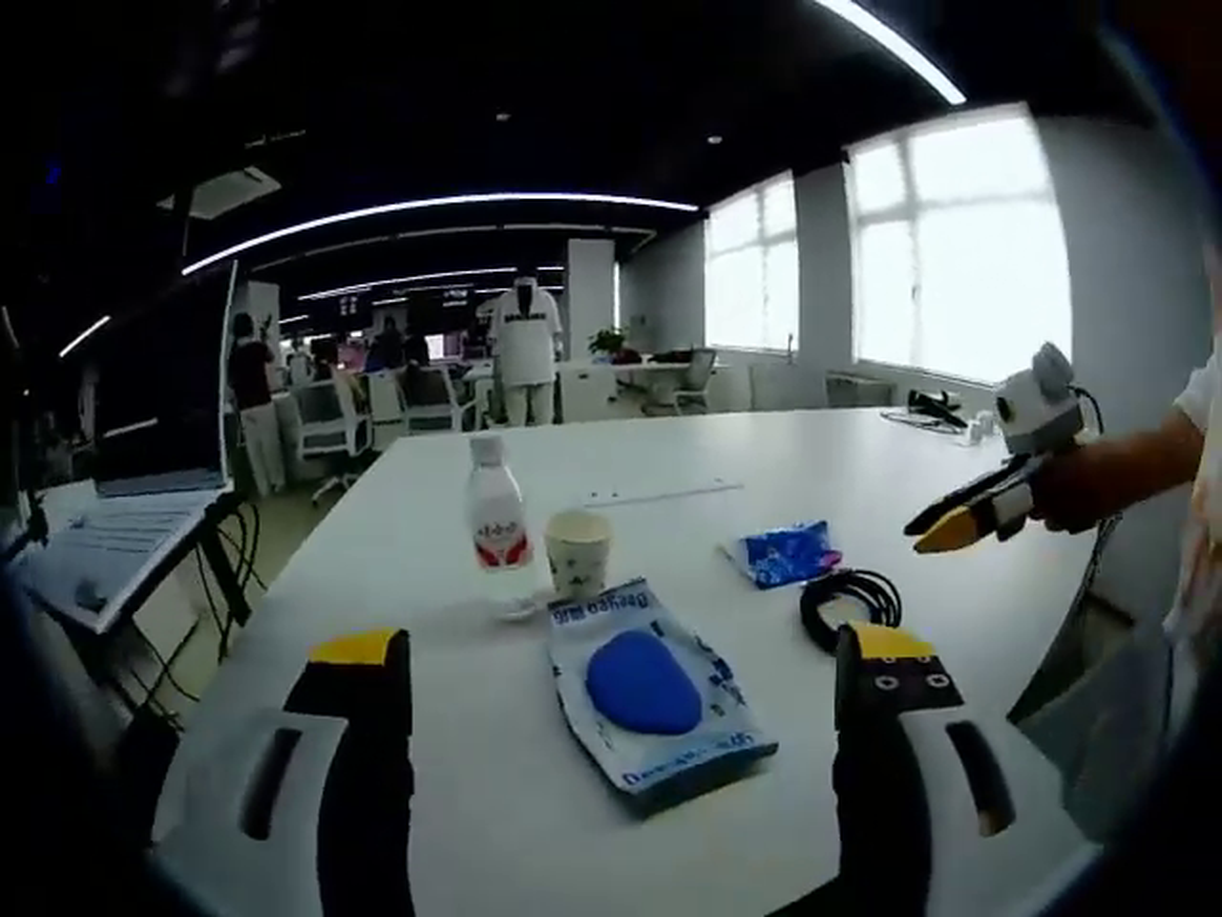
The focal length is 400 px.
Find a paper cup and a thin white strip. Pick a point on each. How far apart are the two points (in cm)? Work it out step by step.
Paper cup: pixel (579, 535), depth: about 35.9 cm
Thin white strip: pixel (503, 195), depth: about 348.0 cm
Offset in the image plane: about 304.9 cm
Depth offset = 348.0 - 35.9 = 312.1 cm
Distance = sqrt(offset in the image plane^2 + depth offset^2) = sqrt(304.9^2 + 312.1^2) = 436.3 cm
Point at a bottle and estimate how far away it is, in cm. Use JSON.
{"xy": [493, 495], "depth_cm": 31.9}
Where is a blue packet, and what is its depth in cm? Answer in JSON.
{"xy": [787, 554], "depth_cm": 43.4}
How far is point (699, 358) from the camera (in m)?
3.478
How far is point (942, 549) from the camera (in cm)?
21.4
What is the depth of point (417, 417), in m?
2.563
